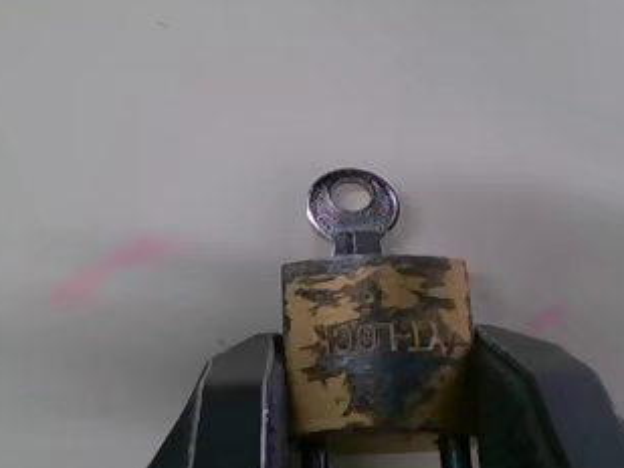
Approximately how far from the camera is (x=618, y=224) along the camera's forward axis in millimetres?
116

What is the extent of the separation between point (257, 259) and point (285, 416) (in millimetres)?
29

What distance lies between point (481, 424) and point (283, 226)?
0.040 meters

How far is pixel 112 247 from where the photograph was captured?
4.39 inches

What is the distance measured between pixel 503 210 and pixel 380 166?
0.019m

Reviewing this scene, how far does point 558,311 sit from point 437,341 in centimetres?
2.7

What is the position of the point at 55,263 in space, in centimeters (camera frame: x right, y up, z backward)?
(-3.6, -0.4, -11.2)

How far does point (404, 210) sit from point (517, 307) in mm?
21

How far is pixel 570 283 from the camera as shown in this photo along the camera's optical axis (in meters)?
0.112

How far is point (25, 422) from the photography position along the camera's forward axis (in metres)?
0.102

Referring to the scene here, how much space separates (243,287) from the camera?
111 mm

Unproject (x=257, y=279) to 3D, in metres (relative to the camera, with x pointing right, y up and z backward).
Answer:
(-0.008, -0.006, -0.111)

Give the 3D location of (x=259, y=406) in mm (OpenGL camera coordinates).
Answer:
(-5, -17, -77)

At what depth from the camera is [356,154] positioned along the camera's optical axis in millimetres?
118

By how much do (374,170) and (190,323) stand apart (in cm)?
3.4

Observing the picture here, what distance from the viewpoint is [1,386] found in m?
0.104

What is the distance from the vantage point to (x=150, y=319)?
110mm

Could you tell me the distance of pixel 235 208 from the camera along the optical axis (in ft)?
0.373
